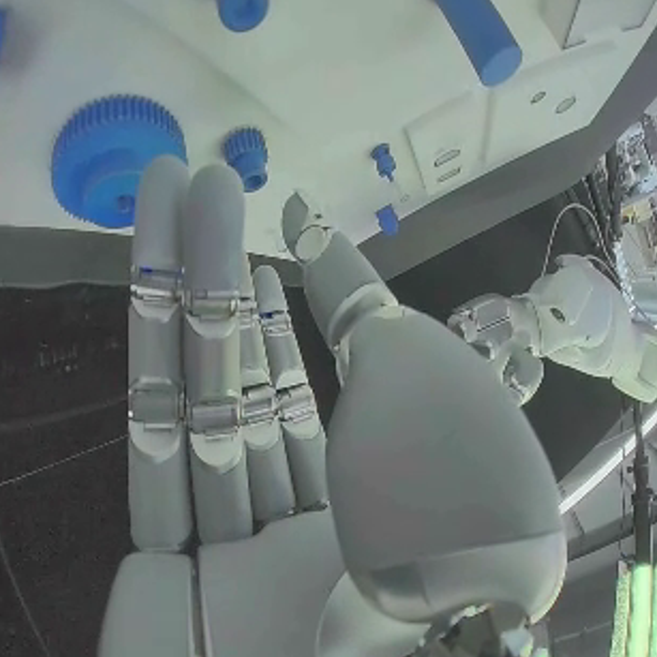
What is the true 3D distance from the smaller blue gear near (245, 150) to point (574, 521)?
A) 185.7 cm B) 90.2 cm C) 382.1 cm
=> C)
Compare the depth of point (574, 521) and the smaller blue gear near (245, 150). Which is farther?
A) the smaller blue gear near (245, 150) B) point (574, 521)
=> B)
In terms of distance from the camera, does point (394, 251) exceed point (200, 84)?
A) Yes B) No
=> A)
Compute the norm of the vector from point (394, 251) to point (461, 206).
A) 21.4 cm B) 14.2 cm
=> B)
Tell me how far it is between point (471, 48) and point (200, 84).
A) 14.6 cm B) 10.1 cm
=> B)
Please compute the straight-line distance between point (557, 82) and point (148, 54).
A) 44.4 cm B) 25.3 cm
=> B)
Depth to point (461, 206), please.
A) 19.8 cm B) 39.0 cm C) 27.8 cm
=> B)
